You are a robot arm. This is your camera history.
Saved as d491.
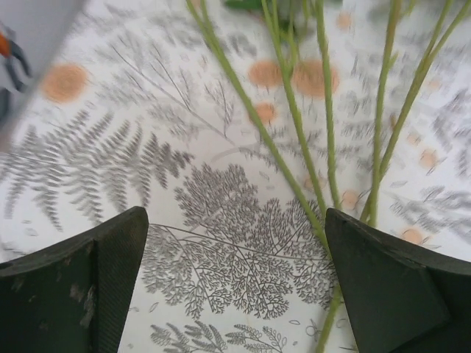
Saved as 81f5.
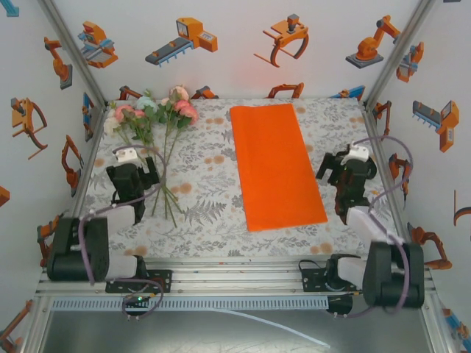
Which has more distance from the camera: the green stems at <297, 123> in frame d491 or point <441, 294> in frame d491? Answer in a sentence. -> Of point <441, 294> in frame d491 and the green stems at <297, 123> in frame d491, the one farther from the camera is the green stems at <297, 123> in frame d491.
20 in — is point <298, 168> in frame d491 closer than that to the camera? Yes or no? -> Yes.
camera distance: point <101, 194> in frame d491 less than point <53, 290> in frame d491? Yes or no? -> No.
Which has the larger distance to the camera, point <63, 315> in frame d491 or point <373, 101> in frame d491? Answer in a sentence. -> As for point <63, 315> in frame d491 and point <373, 101> in frame d491, the farther away is point <373, 101> in frame d491.
